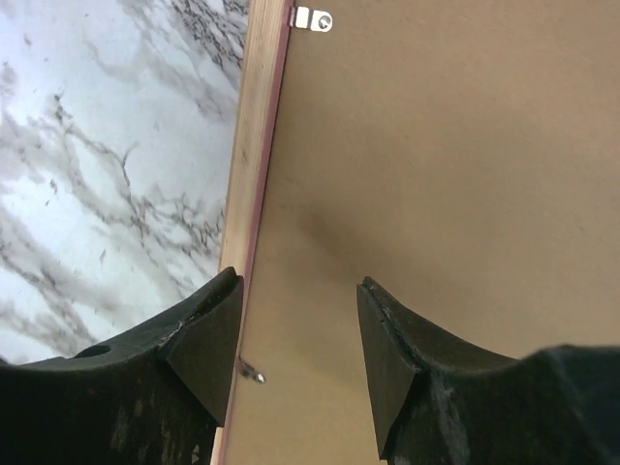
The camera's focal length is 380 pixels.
Operator: Could you estimate how far the spot at pixel x=387, y=353 is from the camera?
Robot: 9.6 centimeters
Operator: Quick one: depth of the spot at pixel x=209, y=61?
Robot: 19.1 centimeters
Operator: How far is the spot at pixel x=553, y=39 from me, looking through this camera?
Robot: 14.7 centimeters
Operator: So how far away from us is the spot at pixel x=385, y=191 in this picture?
Robot: 17.9 centimeters
